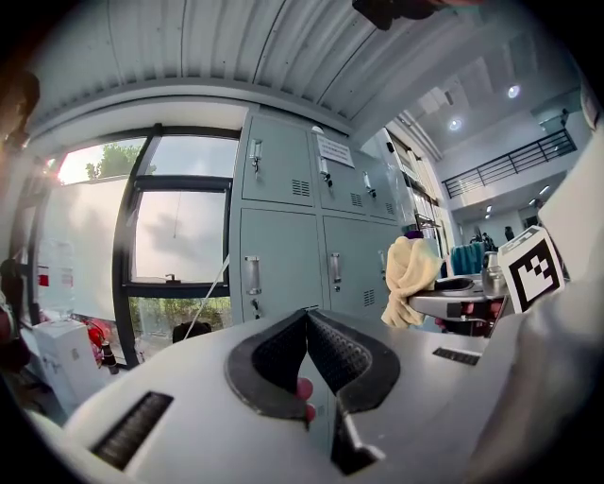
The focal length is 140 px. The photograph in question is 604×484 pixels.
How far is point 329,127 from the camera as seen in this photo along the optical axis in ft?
4.51

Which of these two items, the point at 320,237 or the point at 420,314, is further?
the point at 320,237

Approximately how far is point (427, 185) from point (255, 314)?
5942 millimetres

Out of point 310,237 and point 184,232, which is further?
point 184,232

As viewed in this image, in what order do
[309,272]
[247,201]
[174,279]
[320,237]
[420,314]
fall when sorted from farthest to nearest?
1. [174,279]
2. [320,237]
3. [309,272]
4. [247,201]
5. [420,314]

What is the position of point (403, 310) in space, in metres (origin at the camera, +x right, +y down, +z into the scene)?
(0.151, 0.104, 0.176)

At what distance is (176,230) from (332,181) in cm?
109.3

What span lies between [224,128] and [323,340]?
5.819ft

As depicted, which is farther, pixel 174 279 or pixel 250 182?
pixel 174 279

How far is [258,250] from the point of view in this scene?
40.1 centimetres

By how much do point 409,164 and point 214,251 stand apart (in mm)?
5028

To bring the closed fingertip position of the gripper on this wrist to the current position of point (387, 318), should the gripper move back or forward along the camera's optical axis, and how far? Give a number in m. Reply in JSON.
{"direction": "forward", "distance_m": 0.084}

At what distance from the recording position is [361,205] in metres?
0.64

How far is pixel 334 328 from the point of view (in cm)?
7.7

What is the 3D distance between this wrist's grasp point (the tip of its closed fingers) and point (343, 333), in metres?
0.04

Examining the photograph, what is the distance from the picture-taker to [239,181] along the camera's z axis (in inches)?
16.20

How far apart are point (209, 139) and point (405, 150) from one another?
526.5 centimetres

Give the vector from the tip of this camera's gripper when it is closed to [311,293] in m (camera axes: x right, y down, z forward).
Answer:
(0.021, 0.116, 0.338)

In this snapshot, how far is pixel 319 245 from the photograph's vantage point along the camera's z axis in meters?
0.49

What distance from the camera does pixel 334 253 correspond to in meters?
0.52

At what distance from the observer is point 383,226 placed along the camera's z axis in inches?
27.13

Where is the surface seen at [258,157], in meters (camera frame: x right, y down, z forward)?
(-0.160, -0.301, 0.454)

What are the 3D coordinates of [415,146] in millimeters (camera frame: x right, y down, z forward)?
(3931, -3332, 3630)

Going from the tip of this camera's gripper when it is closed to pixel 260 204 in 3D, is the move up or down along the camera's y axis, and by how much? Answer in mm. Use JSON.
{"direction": "up", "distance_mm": 169}

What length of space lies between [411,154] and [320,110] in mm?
4498

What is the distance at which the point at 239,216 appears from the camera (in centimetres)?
39.4

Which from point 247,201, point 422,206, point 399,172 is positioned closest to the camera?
point 247,201
